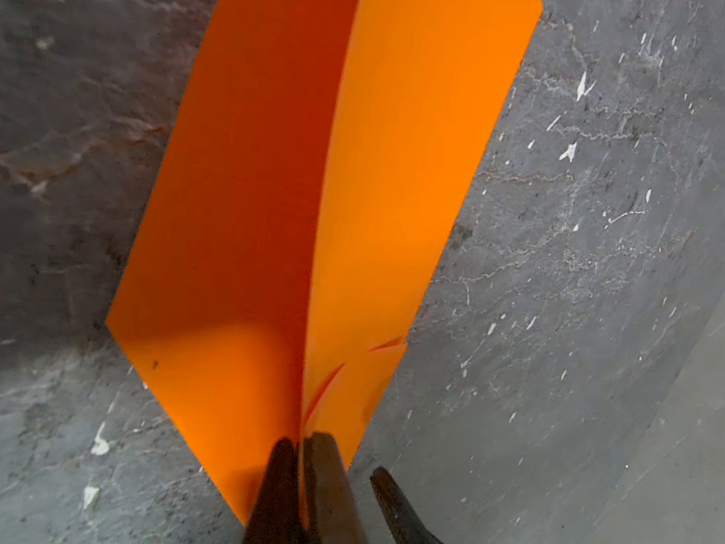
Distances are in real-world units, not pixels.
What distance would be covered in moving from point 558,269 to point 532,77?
105 mm

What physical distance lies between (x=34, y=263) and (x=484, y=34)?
0.375 ft

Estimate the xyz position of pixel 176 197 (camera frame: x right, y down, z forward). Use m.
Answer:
(-0.035, -0.013, 0.088)

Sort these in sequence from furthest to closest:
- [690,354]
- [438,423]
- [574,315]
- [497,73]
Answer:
1. [690,354]
2. [574,315]
3. [438,423]
4. [497,73]

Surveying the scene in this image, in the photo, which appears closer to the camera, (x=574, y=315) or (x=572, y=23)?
(x=572, y=23)

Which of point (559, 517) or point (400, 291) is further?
point (559, 517)

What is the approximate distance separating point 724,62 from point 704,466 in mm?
511

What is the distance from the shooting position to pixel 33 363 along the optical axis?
86 mm

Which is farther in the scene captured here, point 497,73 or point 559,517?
point 559,517

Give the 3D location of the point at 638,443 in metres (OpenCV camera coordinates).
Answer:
(0.298, 0.169, 0.622)

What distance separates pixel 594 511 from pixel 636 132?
0.48 metres

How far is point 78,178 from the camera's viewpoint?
0.08m

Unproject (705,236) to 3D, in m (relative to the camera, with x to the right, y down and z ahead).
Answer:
(0.259, -0.030, 0.413)

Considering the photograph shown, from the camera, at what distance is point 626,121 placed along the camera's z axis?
21.8 cm

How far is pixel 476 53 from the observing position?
4.99 inches

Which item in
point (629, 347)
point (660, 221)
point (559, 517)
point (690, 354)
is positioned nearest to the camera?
point (660, 221)

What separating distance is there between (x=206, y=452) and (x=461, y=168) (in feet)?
0.33

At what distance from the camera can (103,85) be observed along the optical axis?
0.236 feet

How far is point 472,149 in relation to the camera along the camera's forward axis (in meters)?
0.15

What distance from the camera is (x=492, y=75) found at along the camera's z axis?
136 millimetres

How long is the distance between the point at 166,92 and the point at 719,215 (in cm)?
45.9

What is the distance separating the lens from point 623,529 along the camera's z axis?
68.4cm

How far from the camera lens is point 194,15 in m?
0.08
